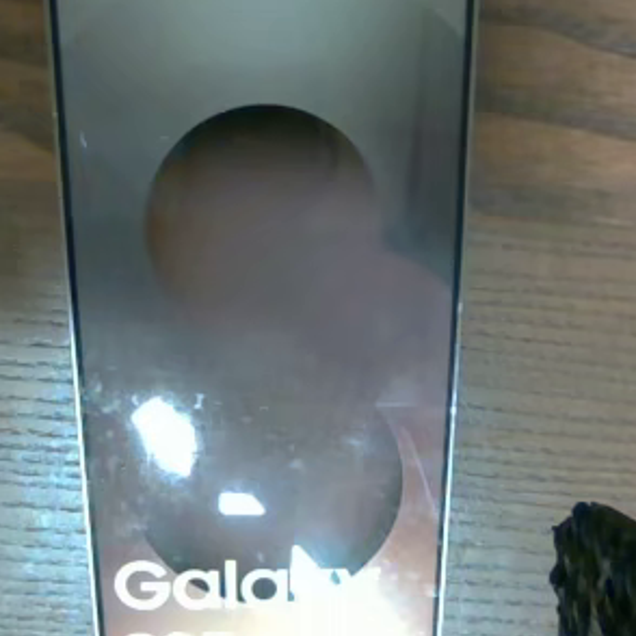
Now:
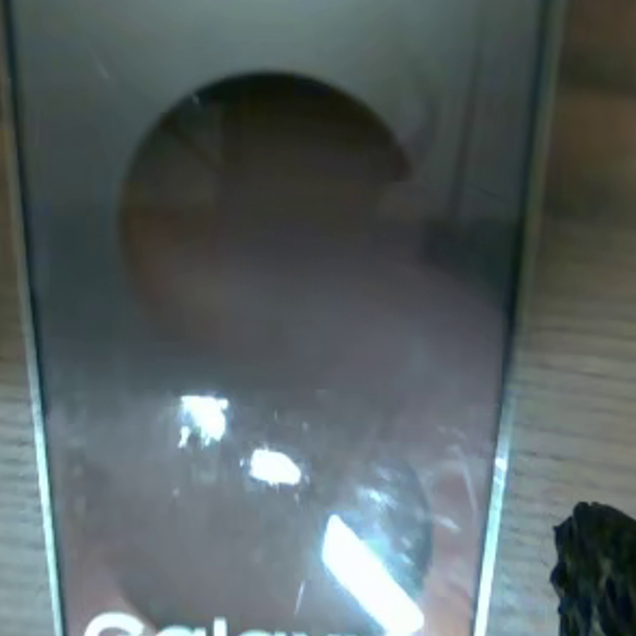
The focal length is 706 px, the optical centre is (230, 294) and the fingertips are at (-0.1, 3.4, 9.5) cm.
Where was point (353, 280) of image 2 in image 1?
[332, 267]
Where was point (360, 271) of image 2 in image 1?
[337, 260]
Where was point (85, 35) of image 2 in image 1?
[120, 79]
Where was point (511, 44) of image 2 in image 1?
[445, 81]
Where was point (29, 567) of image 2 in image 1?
[64, 528]
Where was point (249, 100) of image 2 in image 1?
[246, 126]
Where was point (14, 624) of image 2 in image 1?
[50, 581]
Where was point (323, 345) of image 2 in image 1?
[310, 320]
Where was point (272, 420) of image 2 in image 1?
[270, 384]
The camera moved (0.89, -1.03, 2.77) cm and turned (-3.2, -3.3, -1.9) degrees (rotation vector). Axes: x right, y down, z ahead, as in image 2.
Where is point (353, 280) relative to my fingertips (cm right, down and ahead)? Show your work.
Same point in image 1: (332, 267)
Lens distortion: small
With the camera's turn undone = (332, 267) rotated by (3.2, 3.3, 1.9) degrees = (376, 231)
Shift in y = 231 − 280 = -49 px
Pixels from centre = 231 − 294 = -63 px
Depth = (focal length × move down − pixels from centre × move ahead) ÷ shift = (706 × (-1.03) − (-63) × 2.77) ÷ (-49) = (-727.18 − (-174.51)) ÷ (-49) = -552.67 ÷ (-49) = 11.3 cm
Right of the camera = (x − centre x) × depth ÷ focal length = (353 − 230) × 11.3 ÷ 706 = 2.0 cm
Down from the camera = (y − centre y) × depth ÷ focal length = (280 − 294) × 11.3 ÷ 706 = -0.2 cm
Offset = (right, down, depth) − fingertips = (2.0, -0.2, 11.3) − (-0.1, 3.4, 9.5) = (2.1, -3.6, 1.8) cm
Would the fingertips close on that exact spot? no
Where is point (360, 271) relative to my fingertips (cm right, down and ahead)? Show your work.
Same point in image 1: (337, 260)
Lens distortion: small
With the camera's turn undone = (337, 260) rotated by (3.2, 3.3, 1.9) degrees = (381, 224)
Shift in y = 224 − 271 = -47 px
Pixels from centre = 224 − 294 = -70 px
Depth = (focal length × move down − pixels from centre × move ahead) ÷ shift = (706 × (-1.03) − (-70) × 2.77) ÷ (-47) = (-727.18 − (-193.9)) ÷ (-47) = -533.28 ÷ (-47) = 11.3 cm
Right of the camera = (x − centre x) × depth ÷ focal length = (360 − 230) × 11.3 ÷ 706 = 2.1 cm
Down from the camera = (y − centre y) × depth ÷ focal length = (271 − 294) × 11.3 ÷ 706 = -0.4 cm
Offset = (right, down, depth) − fingertips = (2.1, -0.4, 11.3) − (-0.1, 3.4, 9.5) = (2.2, -3.8, 1.8) cm
Would the fingertips close on that exact spot? no
